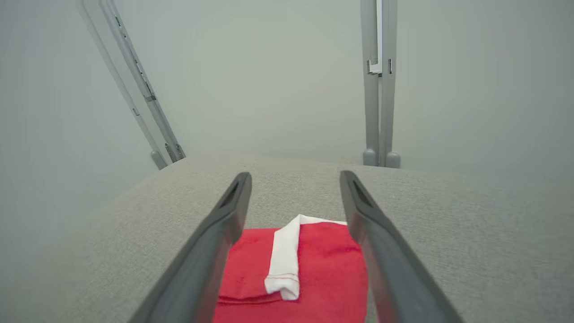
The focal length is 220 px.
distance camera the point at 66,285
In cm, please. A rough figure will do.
The camera is 30 centimetres from the point at 66,285.
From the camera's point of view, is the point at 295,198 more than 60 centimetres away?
nope
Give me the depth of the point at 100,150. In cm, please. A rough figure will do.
91 centimetres or so.
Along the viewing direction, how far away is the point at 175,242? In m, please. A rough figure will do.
Around 0.32 metres.
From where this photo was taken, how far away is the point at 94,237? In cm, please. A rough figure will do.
38 centimetres.
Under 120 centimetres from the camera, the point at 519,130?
yep
